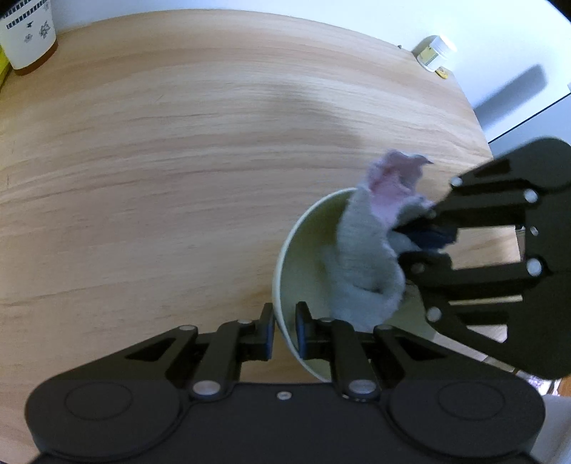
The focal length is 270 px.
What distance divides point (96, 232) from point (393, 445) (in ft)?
0.760

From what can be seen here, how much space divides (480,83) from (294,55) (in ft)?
1.548

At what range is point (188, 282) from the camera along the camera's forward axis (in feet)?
0.643

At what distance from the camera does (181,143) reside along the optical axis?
0.701 feet

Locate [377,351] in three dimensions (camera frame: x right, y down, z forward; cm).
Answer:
(3.0, 4.1, 8.4)

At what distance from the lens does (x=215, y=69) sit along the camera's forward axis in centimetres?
23.7

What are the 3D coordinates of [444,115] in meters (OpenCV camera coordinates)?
(0.231, -0.177, 0.334)

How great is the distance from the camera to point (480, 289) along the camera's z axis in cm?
9.2

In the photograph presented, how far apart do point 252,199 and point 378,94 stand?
0.217 metres

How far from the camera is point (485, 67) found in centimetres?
37.8

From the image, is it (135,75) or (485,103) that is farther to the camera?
(485,103)

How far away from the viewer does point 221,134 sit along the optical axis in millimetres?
226

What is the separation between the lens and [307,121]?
0.255 metres

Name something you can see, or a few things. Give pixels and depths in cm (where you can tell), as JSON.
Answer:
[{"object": "grey-and-pink cloth", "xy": [367, 250]}, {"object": "pale bowl", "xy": [303, 257]}, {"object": "white patterned cup", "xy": [28, 34]}, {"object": "wooden worktop", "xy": [160, 178], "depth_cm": 20.4}, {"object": "small white-lidded jar", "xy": [433, 51], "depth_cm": 32.8}]

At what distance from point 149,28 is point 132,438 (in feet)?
1.229

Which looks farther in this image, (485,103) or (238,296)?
(485,103)

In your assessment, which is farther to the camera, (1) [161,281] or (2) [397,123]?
(2) [397,123]

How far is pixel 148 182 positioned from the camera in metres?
0.200
